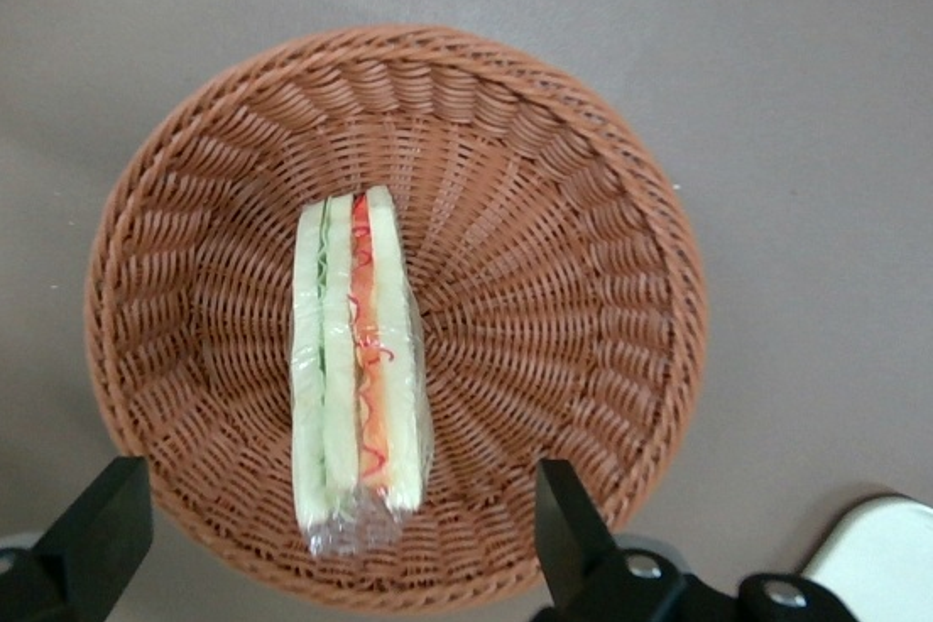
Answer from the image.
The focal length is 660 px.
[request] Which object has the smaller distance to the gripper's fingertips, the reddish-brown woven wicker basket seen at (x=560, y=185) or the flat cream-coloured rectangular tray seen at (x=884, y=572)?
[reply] the reddish-brown woven wicker basket
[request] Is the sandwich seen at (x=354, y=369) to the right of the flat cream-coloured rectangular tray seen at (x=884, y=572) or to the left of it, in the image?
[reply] left
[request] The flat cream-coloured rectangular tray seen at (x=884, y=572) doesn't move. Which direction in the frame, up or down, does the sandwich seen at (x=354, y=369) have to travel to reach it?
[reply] down
